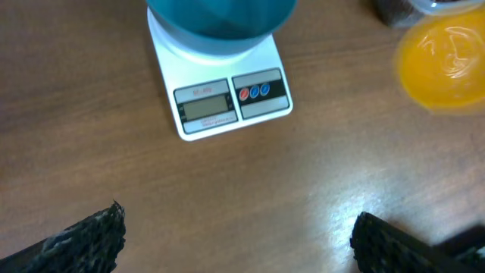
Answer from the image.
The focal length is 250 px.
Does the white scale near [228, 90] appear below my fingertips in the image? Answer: No
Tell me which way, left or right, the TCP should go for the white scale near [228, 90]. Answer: left
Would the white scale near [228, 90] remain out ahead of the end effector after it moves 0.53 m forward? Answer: No
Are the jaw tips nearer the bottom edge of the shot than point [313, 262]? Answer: No
